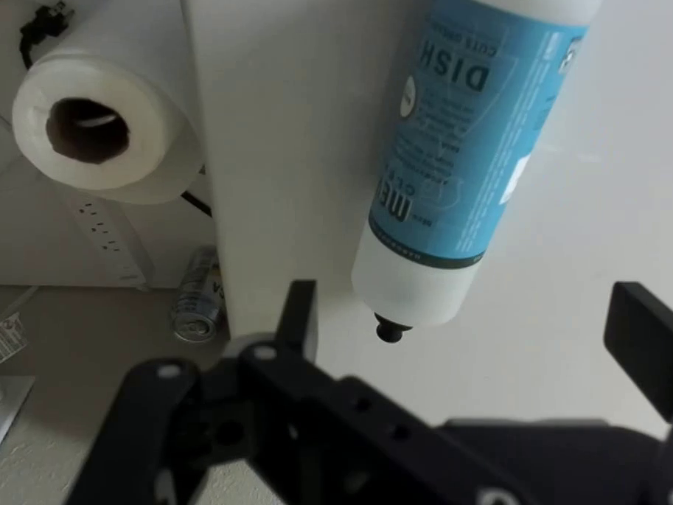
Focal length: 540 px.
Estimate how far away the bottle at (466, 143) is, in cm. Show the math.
Physical size ~ 5.8 cm
Edges: (400, 113), (524, 170)
Apparent size = sqrt((524 - 400)**2 + (170 - 113)**2) = 136 px
Depth = focal length * physical size / apparent size = 540 * 5.8 / 136 = 23.0 cm
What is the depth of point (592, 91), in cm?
26.1
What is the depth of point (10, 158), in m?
0.629
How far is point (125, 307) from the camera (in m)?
0.732
